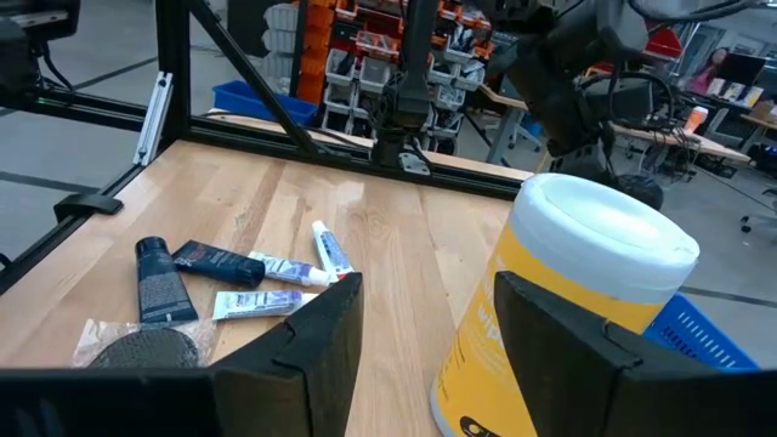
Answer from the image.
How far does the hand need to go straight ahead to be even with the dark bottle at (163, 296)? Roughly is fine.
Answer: ~0.21 m
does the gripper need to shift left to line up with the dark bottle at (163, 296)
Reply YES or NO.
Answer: YES
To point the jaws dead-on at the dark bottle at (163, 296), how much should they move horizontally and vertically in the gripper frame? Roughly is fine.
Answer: left 0.22 m; down 0.14 m
